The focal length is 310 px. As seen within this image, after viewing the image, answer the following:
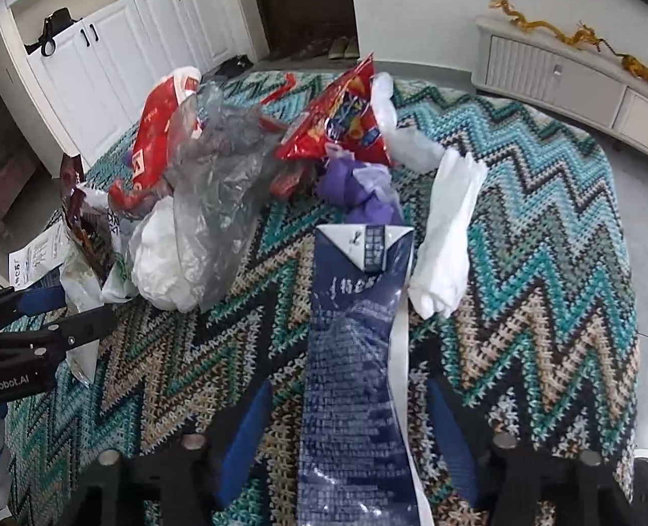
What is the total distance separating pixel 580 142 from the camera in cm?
19.9

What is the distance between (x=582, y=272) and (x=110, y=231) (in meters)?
0.290

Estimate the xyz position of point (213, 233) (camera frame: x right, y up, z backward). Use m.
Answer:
(-0.054, 0.015, -0.144)

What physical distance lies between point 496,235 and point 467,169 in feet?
0.137

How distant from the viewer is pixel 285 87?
0.319 m

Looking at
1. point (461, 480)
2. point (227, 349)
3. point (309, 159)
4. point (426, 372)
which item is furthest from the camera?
point (309, 159)

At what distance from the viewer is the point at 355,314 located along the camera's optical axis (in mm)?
94

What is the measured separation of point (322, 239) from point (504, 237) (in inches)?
4.49

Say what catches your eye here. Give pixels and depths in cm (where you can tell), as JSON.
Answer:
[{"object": "flattened dark blue carton", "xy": [355, 388]}, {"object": "red snack bag", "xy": [345, 115], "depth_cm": 17.2}]

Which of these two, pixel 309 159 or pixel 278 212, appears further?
pixel 278 212

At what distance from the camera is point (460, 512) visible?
85 mm

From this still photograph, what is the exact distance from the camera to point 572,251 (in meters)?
0.142

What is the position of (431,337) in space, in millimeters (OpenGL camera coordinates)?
(49, -34, -133)

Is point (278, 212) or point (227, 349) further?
point (278, 212)

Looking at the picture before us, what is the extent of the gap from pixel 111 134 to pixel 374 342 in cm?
189.8

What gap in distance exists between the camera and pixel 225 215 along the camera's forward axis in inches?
5.97

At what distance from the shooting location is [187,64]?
1620 millimetres

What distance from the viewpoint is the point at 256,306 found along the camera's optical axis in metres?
0.160
